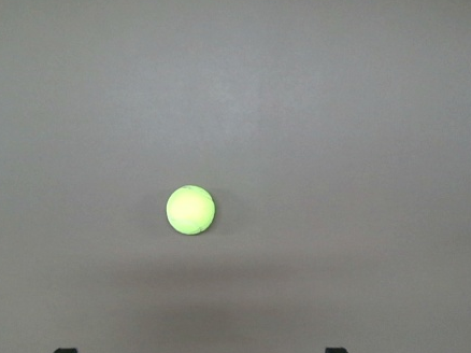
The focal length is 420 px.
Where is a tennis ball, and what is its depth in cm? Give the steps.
Pixel: (190, 209)
Endpoints: (190, 185), (190, 234)
Size in pixels = 234 - 185 = 49 px
Real size: about 6.5 cm
Distance from the camera = focal length * real size / size in pixels = 420 * 6.5 / 49 = 55.7 cm
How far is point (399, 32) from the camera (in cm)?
58.4
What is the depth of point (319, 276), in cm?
60.9
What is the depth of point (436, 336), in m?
0.61
